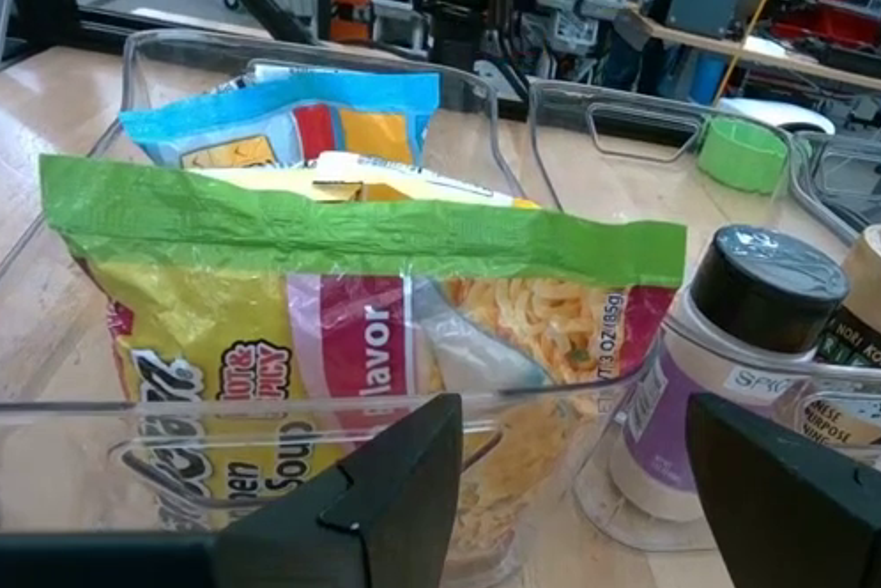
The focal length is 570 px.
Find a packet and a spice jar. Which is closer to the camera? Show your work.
Packet: pixel (299, 116), depth ≈ 23.7 cm
Spice jar: pixel (768, 289), depth ≈ 16.9 cm
Comparison: 16.9 < 23.7
Closer: spice jar
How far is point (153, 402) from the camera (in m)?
0.10
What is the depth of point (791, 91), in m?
3.02
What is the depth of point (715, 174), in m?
0.58
